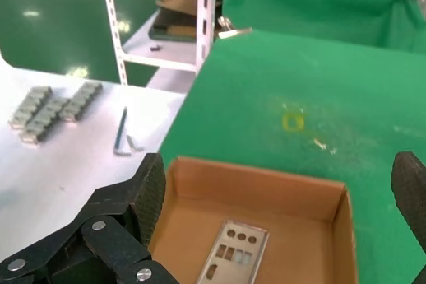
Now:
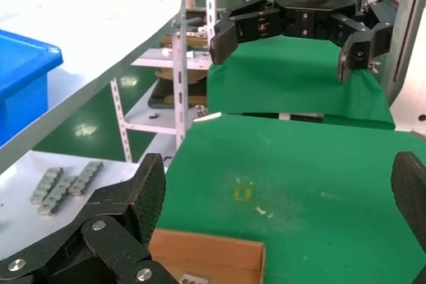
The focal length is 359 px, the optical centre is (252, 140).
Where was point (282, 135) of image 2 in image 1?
[331, 57]
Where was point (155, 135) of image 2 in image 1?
[157, 69]
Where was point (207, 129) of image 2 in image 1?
[236, 45]
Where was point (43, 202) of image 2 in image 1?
[26, 127]
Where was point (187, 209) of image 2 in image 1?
[222, 138]
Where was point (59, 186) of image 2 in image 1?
[47, 108]
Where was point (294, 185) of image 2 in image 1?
[356, 116]
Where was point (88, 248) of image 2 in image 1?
on the gripper
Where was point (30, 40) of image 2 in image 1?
out of view
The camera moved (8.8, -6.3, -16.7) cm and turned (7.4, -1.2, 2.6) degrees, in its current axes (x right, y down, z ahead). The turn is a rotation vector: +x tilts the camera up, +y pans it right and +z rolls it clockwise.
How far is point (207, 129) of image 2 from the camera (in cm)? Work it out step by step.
Same point in image 1: (236, 45)
Lens distortion: small
Without the rotation = (236, 45) rotated by (-7.4, 1.2, -2.6) degrees = (241, 94)
Disparity in y = 94 - 129 = -35 px
Pixels from centre = 94 - 140 = -46 px
Depth = (focal length × move down - pixels from centre × move ahead) / disparity = (359 × (-6.3) - (-46) × (-16.7)) / (-35) = (-2261.7 - 768.2) / (-35) = -3029.9 / (-35) = 86.6 cm
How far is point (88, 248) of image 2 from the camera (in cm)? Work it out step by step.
Same point in image 1: it moves with the camera, so can't triangulate
Depth by eye ≈ 10.3 cm
